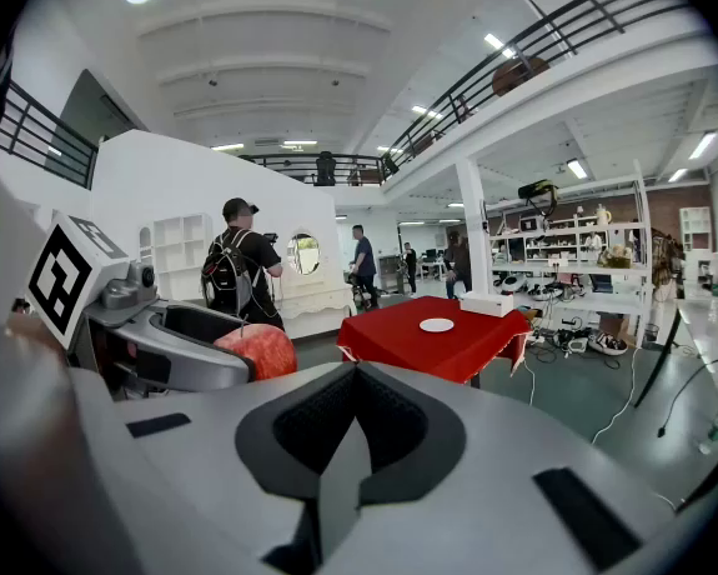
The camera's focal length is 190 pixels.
Find the real distance, not the image one, between the apple at (257,349) and the point at (187,219). Round it. Spell it out. -> nine feet
Give the range difference of the red-clothed table at (420,344) relative to the apple at (257,349). Round it. Spell it out. -> two feet
I'd like the distance from the camera to the point at (321,334). Round it. Spell it out. -> nine feet
